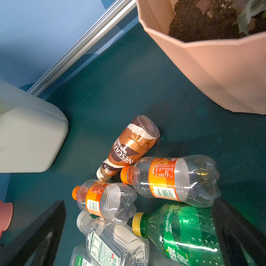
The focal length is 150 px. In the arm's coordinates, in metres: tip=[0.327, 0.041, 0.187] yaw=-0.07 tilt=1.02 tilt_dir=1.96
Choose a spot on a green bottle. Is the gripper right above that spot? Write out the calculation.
Green bottle: pixel (179, 232)
Going straight down, the gripper lands at: (189, 199)
Offset right in the image ≈ -0.016 m
Offset up in the image ≈ -0.034 m
Image right, in the arm's axes = (cos(yaw), sin(yaw)) = (cos(-0.07), sin(-0.07)) = (0.998, -0.070)
Image up, in the arm's axes = (-sin(yaw), cos(yaw)) = (0.070, 0.998)
Move = offset right * image right + offset up * image up = -0.016 * (0.998, -0.070) + (-0.034) * (0.070, 0.998) = (-0.018, -0.033) m
Goal = tip + move = (0.327, 0.041) + (-0.018, -0.033) = (0.309, 0.008) m
Length of the move = sqrt((-0.018)^2 + (-0.033)^2) = 0.038 m
Lined up (within 0.02 m)? 0.038 >= 0.02, so no
